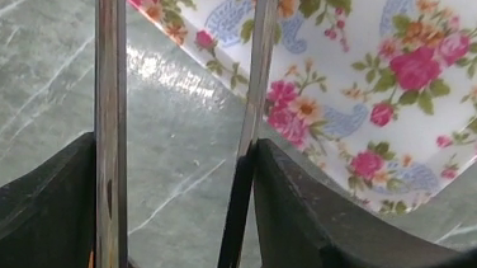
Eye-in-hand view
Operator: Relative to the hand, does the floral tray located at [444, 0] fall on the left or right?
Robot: Horizontally, the floral tray located at [444, 0] is offset from the gripper to the right.
